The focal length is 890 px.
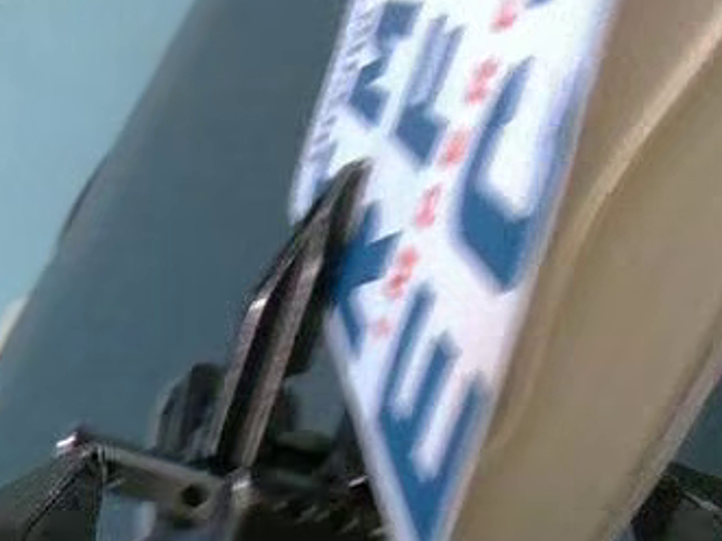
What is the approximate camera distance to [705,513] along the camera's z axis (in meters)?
0.089

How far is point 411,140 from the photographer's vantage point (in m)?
0.148

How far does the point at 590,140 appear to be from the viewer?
7.7cm

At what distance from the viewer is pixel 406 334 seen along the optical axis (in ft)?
0.429

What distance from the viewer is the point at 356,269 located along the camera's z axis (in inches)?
6.64

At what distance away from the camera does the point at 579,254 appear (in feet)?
0.257

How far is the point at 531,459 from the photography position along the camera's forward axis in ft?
0.277

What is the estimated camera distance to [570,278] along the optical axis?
7.9cm

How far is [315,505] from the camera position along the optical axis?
19.3 centimetres
